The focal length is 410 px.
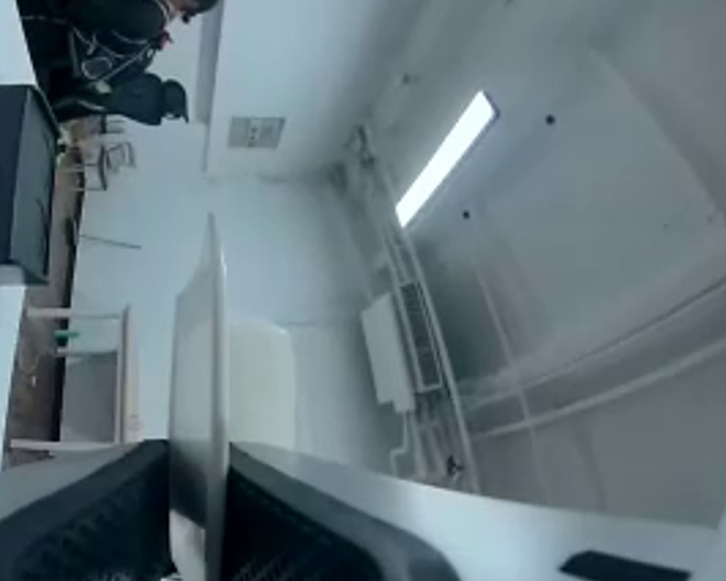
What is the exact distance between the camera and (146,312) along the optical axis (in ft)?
10.637

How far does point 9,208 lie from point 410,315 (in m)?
3.146

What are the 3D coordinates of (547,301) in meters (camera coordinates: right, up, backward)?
(1.188, -0.081, -2.830)

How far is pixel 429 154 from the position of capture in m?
3.622

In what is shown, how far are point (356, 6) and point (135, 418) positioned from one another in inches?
133.95

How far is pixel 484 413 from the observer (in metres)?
3.381

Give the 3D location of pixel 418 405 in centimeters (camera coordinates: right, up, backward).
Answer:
(44.9, -87.2, -335.3)

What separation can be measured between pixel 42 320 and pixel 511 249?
11.216ft

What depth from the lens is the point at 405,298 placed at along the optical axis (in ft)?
11.122

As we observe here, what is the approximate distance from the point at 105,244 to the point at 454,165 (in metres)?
3.018

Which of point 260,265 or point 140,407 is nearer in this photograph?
point 140,407

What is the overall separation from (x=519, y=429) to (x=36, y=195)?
329.3 centimetres

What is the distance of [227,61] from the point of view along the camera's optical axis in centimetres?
297.3

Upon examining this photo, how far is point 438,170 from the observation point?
9.101ft

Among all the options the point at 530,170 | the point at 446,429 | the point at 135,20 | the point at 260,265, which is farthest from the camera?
the point at 260,265

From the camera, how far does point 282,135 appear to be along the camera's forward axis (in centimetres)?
392.6

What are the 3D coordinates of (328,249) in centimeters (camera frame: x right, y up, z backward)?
(-33.6, 41.8, -433.2)

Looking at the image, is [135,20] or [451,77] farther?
[451,77]

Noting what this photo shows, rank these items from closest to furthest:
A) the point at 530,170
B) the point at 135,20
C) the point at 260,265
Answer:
the point at 135,20 → the point at 530,170 → the point at 260,265

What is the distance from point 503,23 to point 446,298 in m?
2.152

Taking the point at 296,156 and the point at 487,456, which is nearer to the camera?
the point at 487,456

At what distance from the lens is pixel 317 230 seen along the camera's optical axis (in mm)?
4371

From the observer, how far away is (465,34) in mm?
2953
